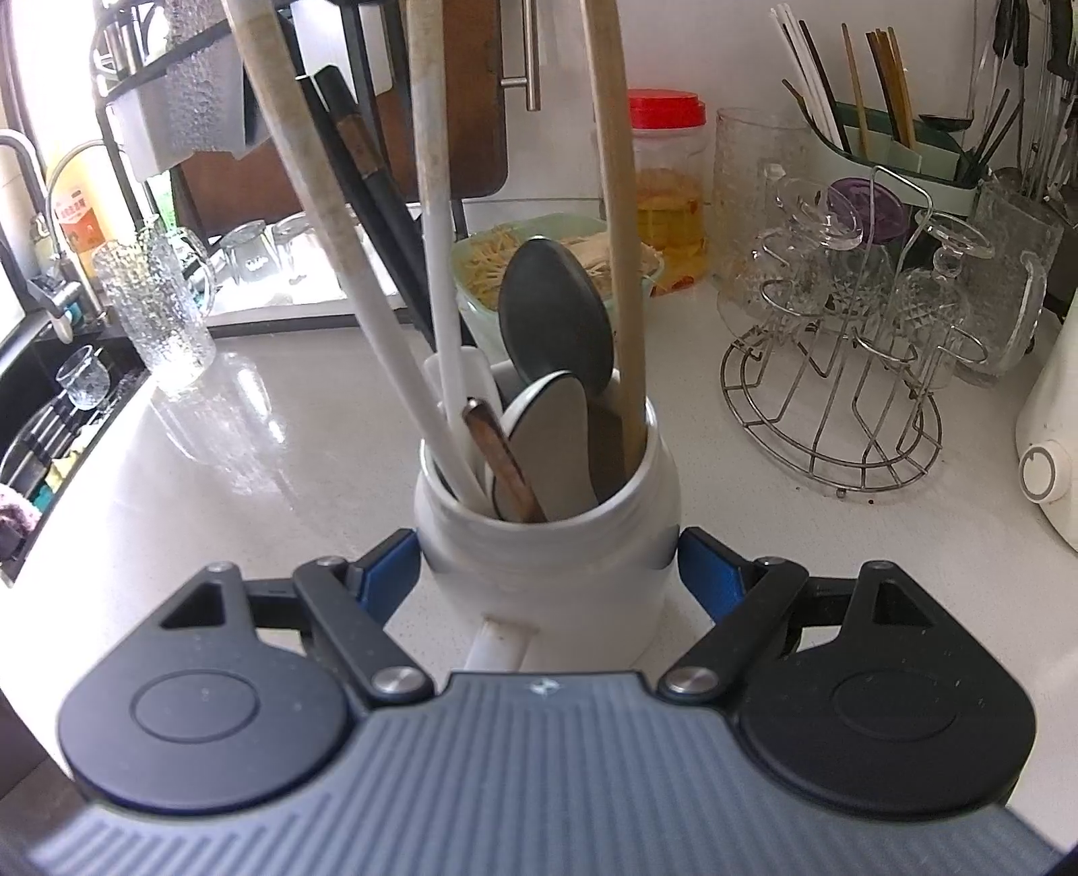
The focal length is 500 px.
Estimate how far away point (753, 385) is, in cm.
31.2
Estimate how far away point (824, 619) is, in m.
0.081
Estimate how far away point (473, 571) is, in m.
0.111
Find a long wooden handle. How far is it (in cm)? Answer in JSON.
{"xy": [600, 13], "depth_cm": 7.6}
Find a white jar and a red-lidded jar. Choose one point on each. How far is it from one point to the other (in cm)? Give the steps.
White jar: pixel (571, 594), depth: about 11.1 cm
Red-lidded jar: pixel (668, 120), depth: about 31.7 cm
Gap in the image plane: about 27.4 cm
Depth gap = 31.7 - 11.1 = 20.6 cm
Total distance = sqrt(gap in the image plane^2 + depth gap^2) = sqrt(27.4^2 + 20.6^2) = 34.3 cm
